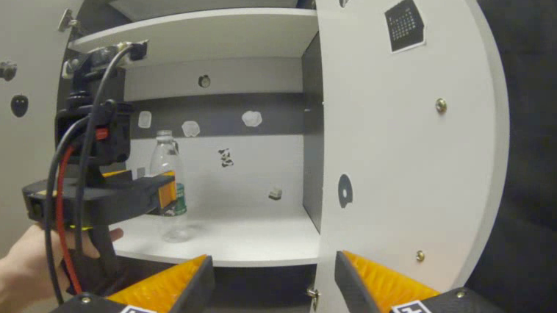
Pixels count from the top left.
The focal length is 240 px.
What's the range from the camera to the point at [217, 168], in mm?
568 mm
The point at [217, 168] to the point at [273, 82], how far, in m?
0.286 m
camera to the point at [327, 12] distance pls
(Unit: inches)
10.5 in
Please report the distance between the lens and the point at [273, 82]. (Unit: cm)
57.3 cm
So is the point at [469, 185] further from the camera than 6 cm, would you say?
Yes
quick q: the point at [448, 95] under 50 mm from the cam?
No
